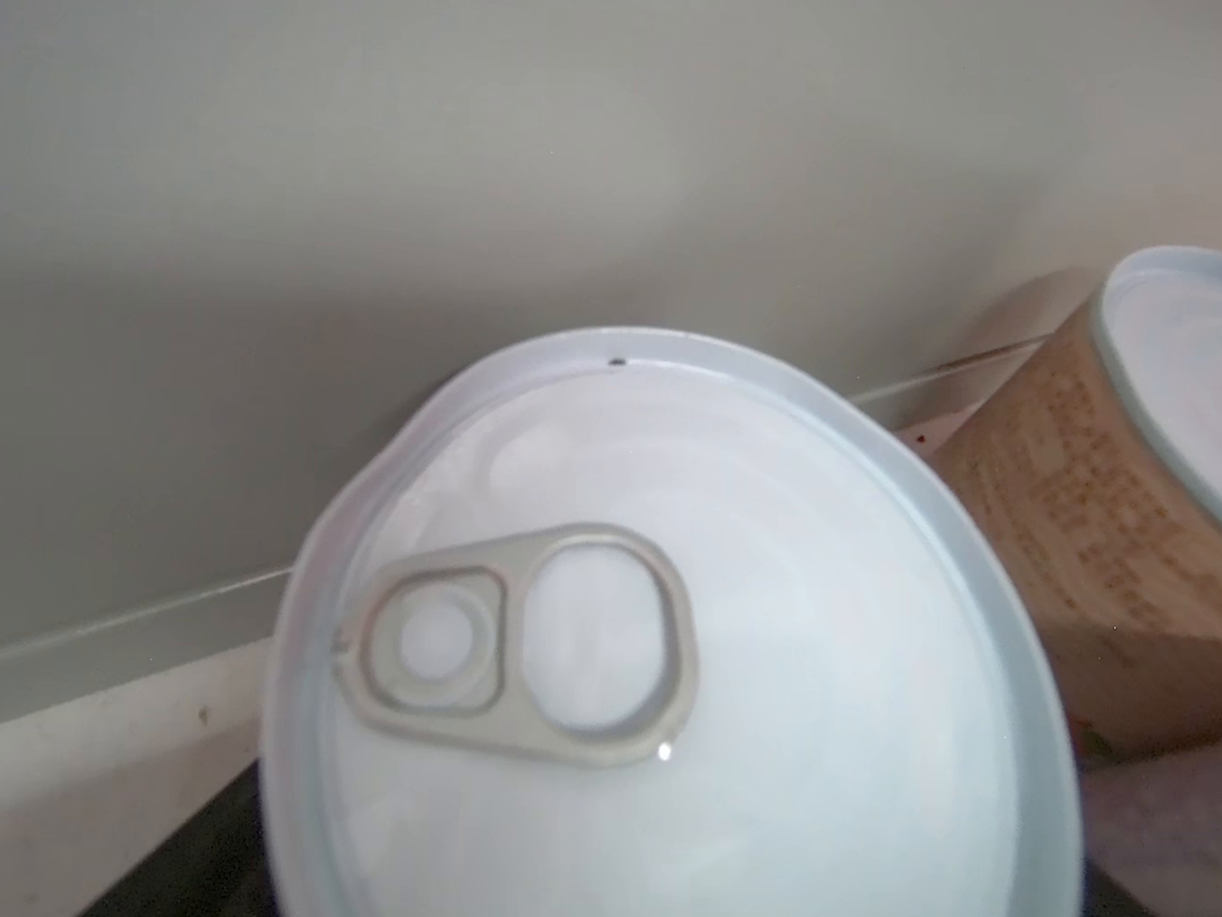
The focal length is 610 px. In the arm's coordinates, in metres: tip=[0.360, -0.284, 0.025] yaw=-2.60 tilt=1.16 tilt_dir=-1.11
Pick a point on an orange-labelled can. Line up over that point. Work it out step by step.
Orange-labelled can: at (1126, 534)
Spot straight below the gripper: (604, 777)
Offset right in the picture ≈ 0.074 m
Offset up in the picture ≈ 0.026 m
Picture right, in the arm's axes = (cos(yaw), sin(yaw)) = (cos(-2.60), sin(-2.60)) = (-0.857, -0.516)
Picture up, in the arm's axes = (-sin(yaw), cos(yaw)) = (0.516, -0.857)
Move = offset right * picture right + offset up * picture up = 0.074 * (-0.857, -0.516) + 0.026 * (0.516, -0.857) = (-0.050, -0.060) m
New position = tip + move = (0.360, -0.284) + (-0.050, -0.060) = (0.310, -0.344) m
Distance to move = sqrt((-0.050)^2 + (-0.060)^2) = 0.078 m
Lined up before the move (within 0.02 m)? 0.078 >= 0.02, so no
